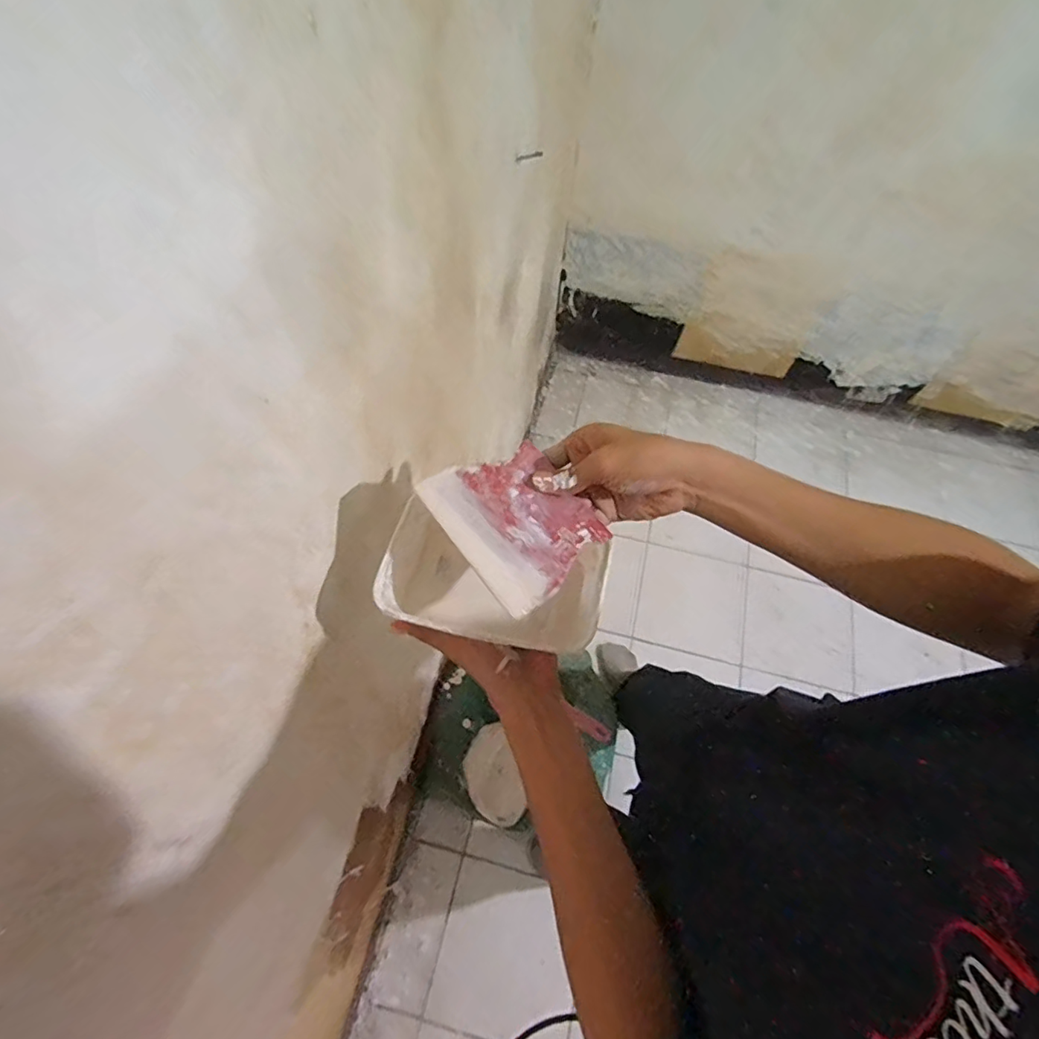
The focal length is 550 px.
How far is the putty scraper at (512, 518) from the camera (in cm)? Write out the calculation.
Edges: (444, 470), (546, 599)
True size: about 12.3 cm
Size in pixels = sqrt((546 - 444)^2 + (599 - 470)^2) = 164 px
Distance from the camera = focal length * true size / size in pixels = 550 * 12.3 / 164 = 41.2 cm
